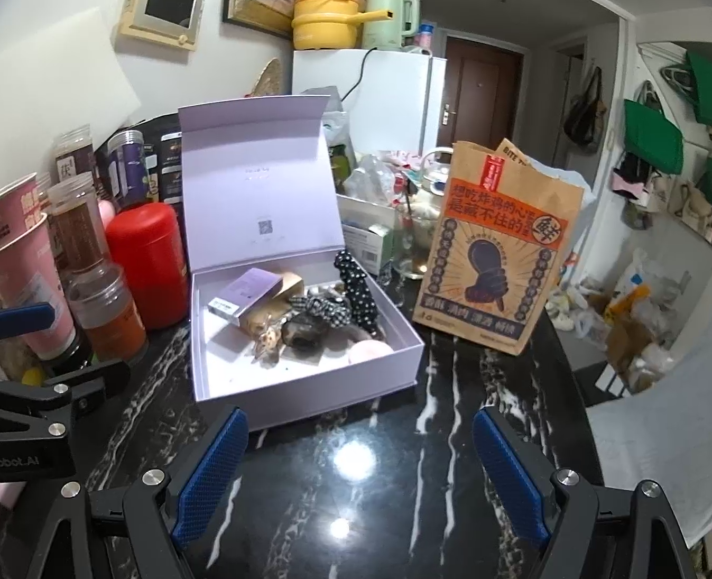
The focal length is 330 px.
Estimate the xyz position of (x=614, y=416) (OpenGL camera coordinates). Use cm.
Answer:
(63.8, -29.5, -56.7)

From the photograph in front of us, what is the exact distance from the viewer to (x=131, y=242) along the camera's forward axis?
31.3 cm

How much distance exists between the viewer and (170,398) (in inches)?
11.69

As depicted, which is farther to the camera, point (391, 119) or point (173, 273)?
point (391, 119)

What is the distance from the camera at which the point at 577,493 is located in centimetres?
5.8

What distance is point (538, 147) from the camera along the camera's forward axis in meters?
2.720

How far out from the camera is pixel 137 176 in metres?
0.352

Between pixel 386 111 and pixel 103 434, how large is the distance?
109.4 centimetres

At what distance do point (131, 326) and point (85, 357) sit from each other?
0.074 meters

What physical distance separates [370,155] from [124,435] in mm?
571

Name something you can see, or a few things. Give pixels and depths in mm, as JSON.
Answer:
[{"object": "bag", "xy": [494, 258], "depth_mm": 347}, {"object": "upright lid", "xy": [257, 180], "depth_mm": 436}, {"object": "jars", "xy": [103, 306], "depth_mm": 274}]

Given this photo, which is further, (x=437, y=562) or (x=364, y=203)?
(x=364, y=203)

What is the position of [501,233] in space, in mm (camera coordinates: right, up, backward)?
(159, 64, -331)

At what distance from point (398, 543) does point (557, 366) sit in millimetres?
314

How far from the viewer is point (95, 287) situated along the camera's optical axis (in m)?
0.274

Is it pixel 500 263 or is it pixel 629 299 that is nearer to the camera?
pixel 500 263

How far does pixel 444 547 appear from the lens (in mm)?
192

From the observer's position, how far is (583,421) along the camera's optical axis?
0.970 feet
